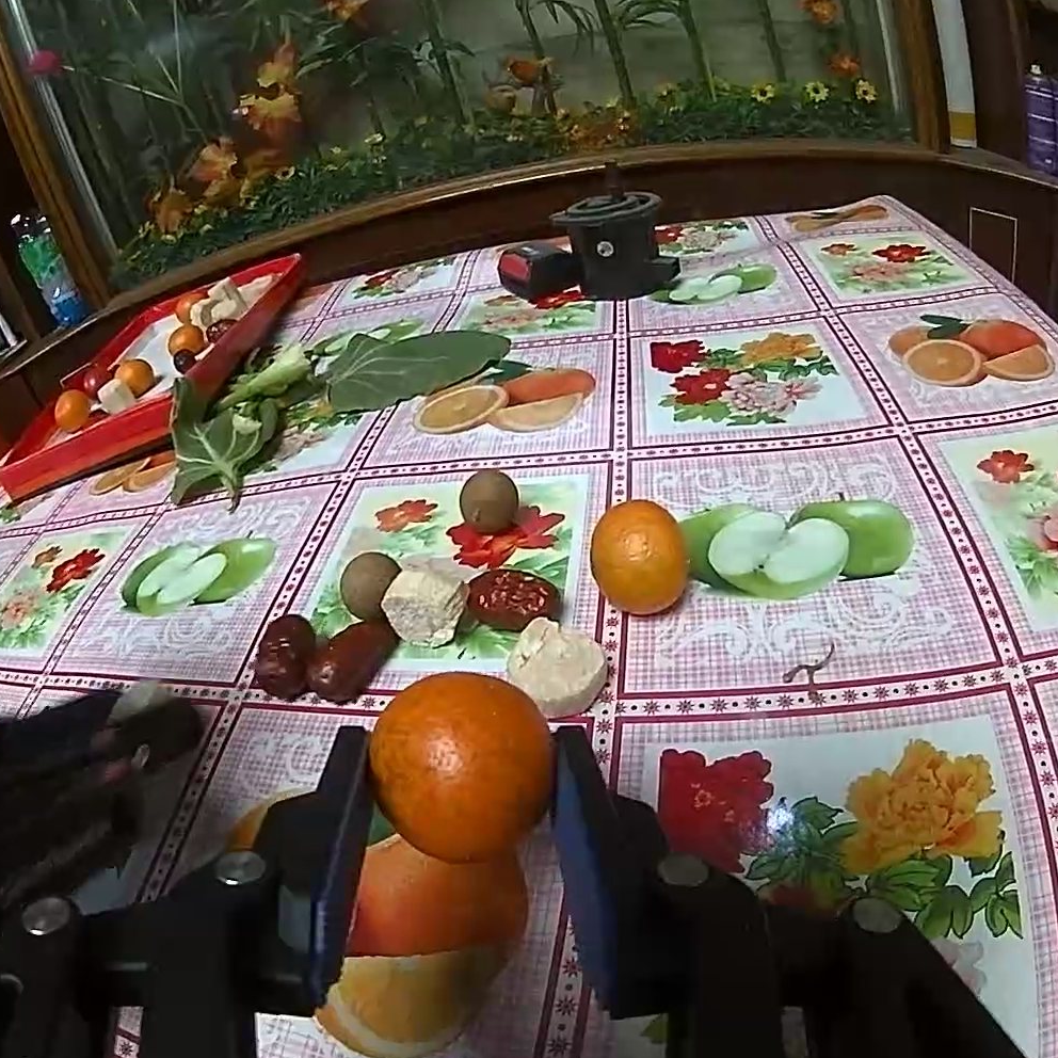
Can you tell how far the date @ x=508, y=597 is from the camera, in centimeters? 19.5 centimeters from the camera.
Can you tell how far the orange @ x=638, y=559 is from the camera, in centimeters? 17.7 centimeters from the camera.
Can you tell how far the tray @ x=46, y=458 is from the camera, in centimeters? 40.0 centimeters from the camera.
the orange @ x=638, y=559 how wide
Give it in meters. Approximately 0.028 meters.
